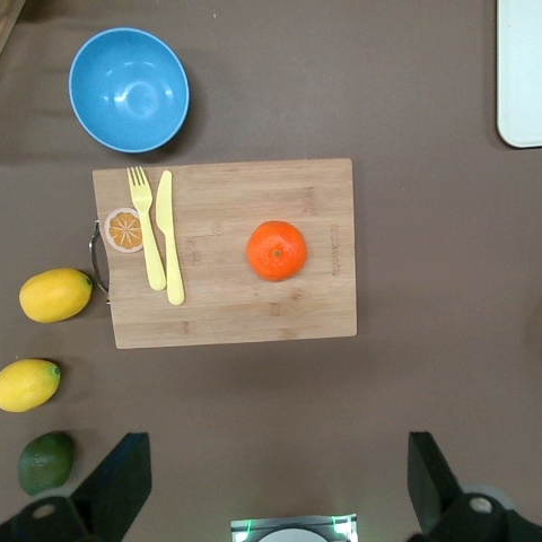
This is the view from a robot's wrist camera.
How far is the orange at [276, 245] displaced sideways from the gripper fingers? A rough figure will do. Reply in plain English.
For the orange at [276, 245]: 3 cm to the left.
Would the hand remain short of the orange at [276, 245] following a 10 cm forward move along its axis? True or false?
true
